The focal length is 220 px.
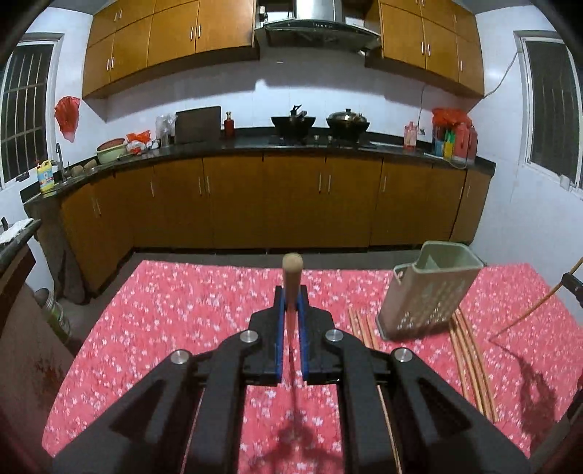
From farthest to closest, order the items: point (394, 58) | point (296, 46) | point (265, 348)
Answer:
point (296, 46) > point (394, 58) > point (265, 348)

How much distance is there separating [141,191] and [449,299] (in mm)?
1718

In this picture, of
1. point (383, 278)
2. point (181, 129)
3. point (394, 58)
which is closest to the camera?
point (383, 278)

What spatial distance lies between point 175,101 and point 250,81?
27.11 inches

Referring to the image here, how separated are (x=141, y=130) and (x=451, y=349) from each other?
243.4 cm

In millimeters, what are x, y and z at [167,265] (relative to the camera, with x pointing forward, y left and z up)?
(447, 276, -63)

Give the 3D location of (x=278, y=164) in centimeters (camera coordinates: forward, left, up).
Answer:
(129.3, 7.4, 43.9)

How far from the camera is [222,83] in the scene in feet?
4.822

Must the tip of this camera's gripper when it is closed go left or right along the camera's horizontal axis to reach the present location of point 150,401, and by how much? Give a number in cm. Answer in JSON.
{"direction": "left", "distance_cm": 4.1}

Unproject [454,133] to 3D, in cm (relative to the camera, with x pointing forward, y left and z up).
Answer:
(142.5, -145.4, 92.3)

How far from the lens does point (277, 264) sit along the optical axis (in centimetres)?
152.3

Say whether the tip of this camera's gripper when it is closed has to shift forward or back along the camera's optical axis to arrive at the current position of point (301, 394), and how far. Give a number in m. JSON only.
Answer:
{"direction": "forward", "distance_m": 0.101}

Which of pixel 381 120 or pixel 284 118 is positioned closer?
pixel 284 118

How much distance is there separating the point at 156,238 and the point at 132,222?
0.805ft

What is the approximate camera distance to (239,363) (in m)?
0.063

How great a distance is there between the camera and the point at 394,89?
1504mm

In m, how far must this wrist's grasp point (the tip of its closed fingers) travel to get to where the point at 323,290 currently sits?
0.286

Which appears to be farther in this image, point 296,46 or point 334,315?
point 296,46

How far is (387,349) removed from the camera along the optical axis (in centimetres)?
28.5

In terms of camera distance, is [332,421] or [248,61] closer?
[332,421]

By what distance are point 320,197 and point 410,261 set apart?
2.775 feet

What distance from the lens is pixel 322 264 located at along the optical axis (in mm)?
1512

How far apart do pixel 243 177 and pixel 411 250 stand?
4.622 ft

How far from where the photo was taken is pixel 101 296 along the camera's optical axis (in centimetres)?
111.5

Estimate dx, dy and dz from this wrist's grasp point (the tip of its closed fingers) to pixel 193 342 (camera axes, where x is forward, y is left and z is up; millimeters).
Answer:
(158, 147, -123)

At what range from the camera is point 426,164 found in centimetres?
129.3

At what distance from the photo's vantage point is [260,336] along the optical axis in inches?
3.00
